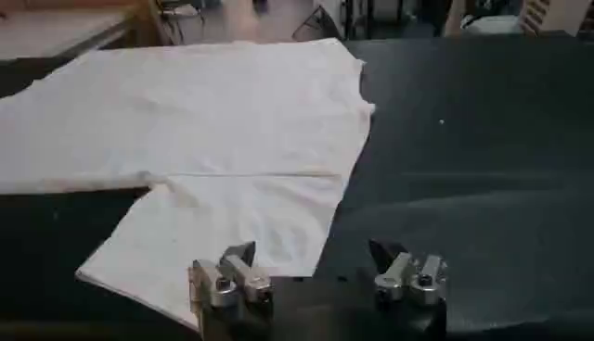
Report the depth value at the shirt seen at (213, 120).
Depth: 42.3 cm.
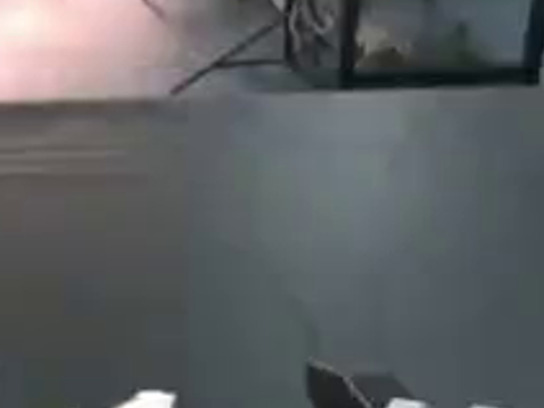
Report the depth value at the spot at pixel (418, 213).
Depth: 46.3 cm.
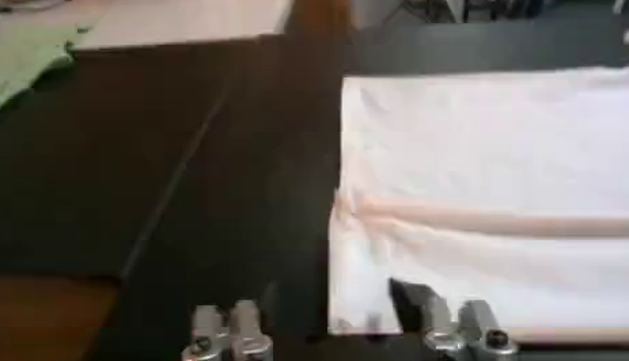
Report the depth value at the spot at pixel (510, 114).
Depth: 44.1 cm.
